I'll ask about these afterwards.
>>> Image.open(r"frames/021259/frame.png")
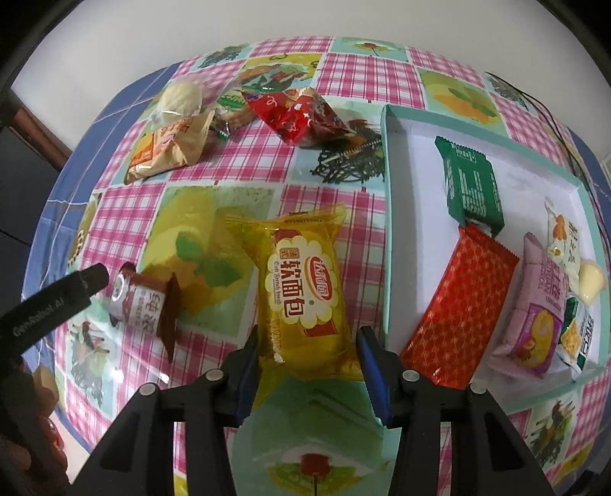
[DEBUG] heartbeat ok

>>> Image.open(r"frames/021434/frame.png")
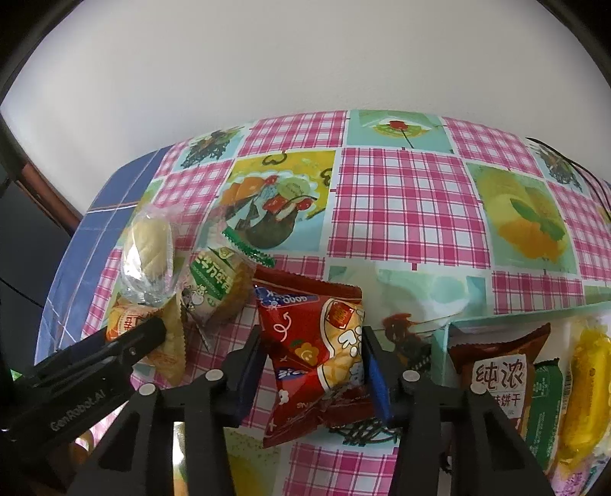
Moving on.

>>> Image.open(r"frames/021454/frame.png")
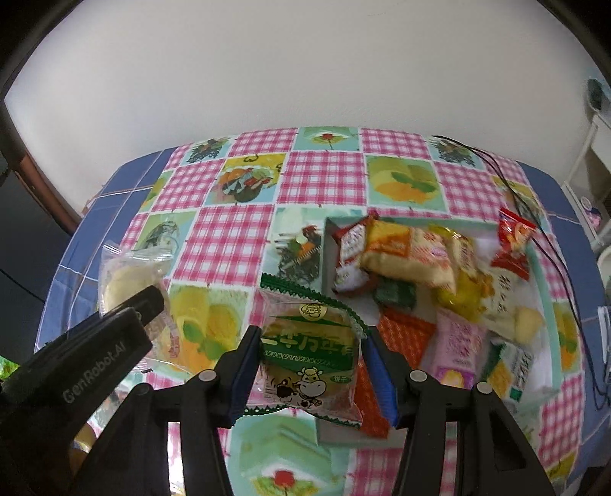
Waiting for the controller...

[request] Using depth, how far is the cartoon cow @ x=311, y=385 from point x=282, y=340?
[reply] About 2.6 centimetres
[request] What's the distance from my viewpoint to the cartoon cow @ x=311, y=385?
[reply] About 9.9 centimetres
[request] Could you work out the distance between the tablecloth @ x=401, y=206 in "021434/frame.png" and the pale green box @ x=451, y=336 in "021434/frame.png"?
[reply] About 10.4 centimetres
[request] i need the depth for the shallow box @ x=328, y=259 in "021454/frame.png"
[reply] About 24.1 centimetres
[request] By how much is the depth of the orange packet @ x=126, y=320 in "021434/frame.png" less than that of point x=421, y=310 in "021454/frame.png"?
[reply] 8.1 centimetres
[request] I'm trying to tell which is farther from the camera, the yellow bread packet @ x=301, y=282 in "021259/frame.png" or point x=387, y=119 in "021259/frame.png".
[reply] Point x=387, y=119 in "021259/frame.png"
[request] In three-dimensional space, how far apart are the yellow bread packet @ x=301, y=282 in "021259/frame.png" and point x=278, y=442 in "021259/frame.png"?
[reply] About 11.0 centimetres
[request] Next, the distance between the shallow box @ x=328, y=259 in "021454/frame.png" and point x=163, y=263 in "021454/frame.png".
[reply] About 15.7 centimetres
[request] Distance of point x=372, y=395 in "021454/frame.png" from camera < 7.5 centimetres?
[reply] No
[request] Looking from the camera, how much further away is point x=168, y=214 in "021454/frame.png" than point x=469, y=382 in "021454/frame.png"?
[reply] About 18.6 centimetres
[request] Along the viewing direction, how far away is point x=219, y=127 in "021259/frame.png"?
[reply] About 18.6 centimetres
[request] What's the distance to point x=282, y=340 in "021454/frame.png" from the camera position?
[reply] About 10.3 centimetres
